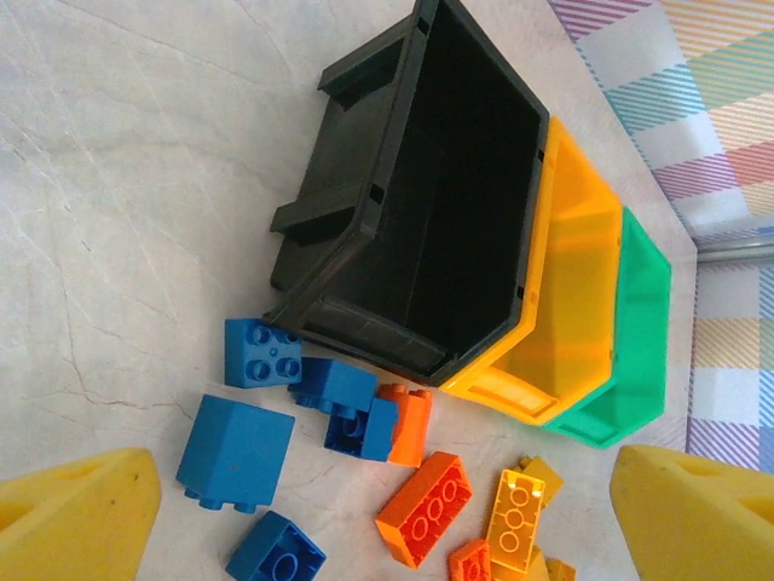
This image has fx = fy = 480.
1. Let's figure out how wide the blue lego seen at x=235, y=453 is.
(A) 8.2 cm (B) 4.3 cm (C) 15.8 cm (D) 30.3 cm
B
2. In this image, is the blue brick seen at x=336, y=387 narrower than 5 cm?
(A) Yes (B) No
A
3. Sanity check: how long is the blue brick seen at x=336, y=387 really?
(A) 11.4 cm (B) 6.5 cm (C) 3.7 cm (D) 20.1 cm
C
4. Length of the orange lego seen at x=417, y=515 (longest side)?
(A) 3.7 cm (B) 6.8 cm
B
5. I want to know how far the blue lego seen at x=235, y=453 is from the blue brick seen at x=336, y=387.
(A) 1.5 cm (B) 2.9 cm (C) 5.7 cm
C
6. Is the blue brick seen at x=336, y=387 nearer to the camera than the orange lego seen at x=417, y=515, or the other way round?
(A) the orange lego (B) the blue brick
B
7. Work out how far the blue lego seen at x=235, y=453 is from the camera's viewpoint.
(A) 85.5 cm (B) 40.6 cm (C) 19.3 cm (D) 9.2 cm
C
